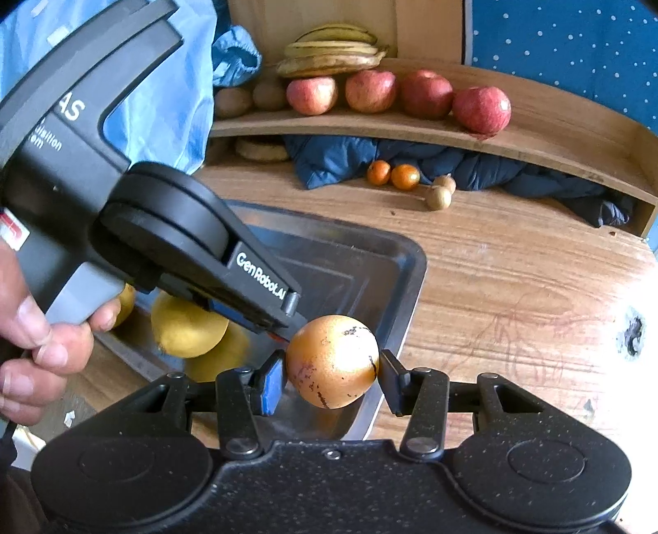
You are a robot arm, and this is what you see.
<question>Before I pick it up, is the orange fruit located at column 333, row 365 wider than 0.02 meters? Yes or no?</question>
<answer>yes</answer>
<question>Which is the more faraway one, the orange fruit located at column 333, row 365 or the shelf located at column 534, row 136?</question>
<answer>the shelf</answer>
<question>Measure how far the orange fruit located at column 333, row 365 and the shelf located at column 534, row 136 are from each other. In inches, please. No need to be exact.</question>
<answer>roughly 15 inches</answer>
